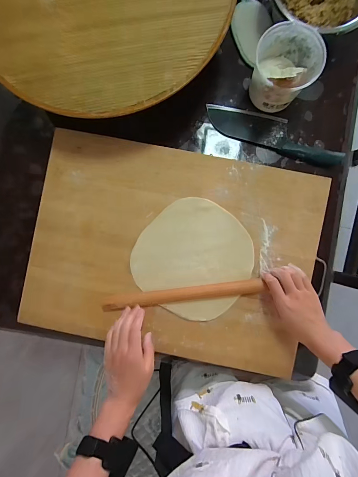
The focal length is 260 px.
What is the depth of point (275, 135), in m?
0.511
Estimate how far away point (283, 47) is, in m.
0.426
